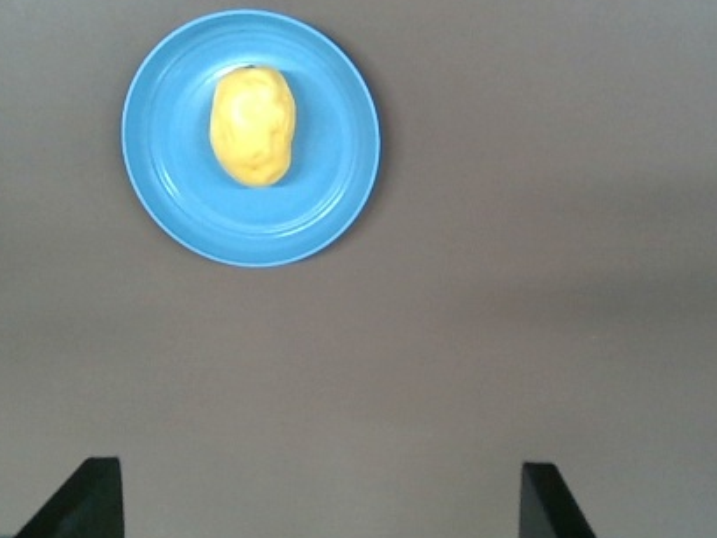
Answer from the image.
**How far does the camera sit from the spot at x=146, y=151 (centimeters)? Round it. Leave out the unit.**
54

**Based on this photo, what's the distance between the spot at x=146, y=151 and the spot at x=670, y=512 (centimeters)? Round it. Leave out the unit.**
57

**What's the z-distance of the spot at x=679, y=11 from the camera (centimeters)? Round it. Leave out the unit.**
50

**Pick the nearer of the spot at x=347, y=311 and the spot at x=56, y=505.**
spot at x=56, y=505

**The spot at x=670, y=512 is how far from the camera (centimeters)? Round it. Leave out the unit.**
63

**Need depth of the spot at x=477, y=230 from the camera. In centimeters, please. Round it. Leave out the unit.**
56

